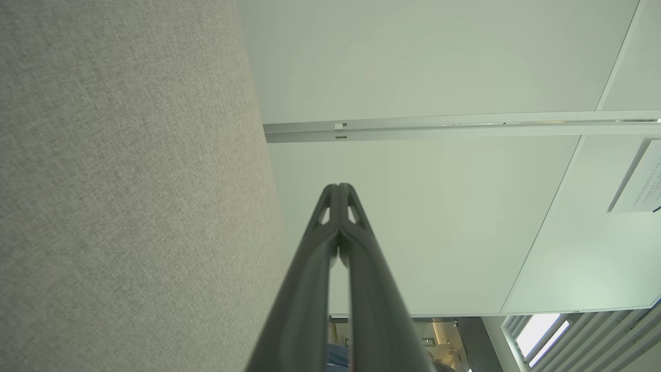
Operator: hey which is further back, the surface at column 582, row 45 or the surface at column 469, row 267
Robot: The surface at column 469, row 267
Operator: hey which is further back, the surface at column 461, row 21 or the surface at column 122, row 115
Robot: The surface at column 461, row 21
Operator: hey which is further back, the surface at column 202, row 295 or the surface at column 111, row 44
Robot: The surface at column 202, row 295
